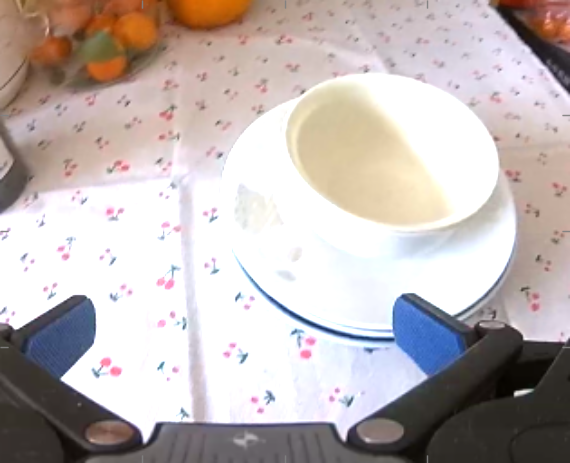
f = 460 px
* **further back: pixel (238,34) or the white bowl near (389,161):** pixel (238,34)
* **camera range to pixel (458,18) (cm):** 49
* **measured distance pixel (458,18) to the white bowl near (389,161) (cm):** 34
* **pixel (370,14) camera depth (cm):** 49
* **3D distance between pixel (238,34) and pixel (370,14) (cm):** 16
